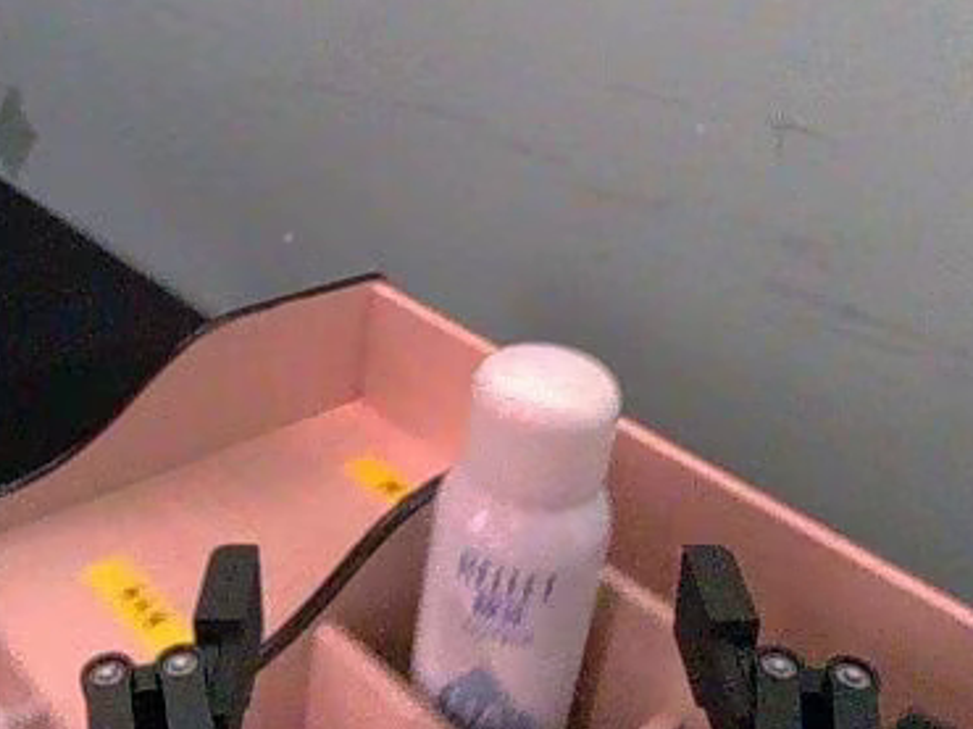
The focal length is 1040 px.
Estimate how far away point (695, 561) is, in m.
0.155
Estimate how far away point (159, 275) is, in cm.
71.3
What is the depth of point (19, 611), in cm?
30.1
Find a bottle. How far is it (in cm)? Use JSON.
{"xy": [519, 540], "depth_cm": 24.0}
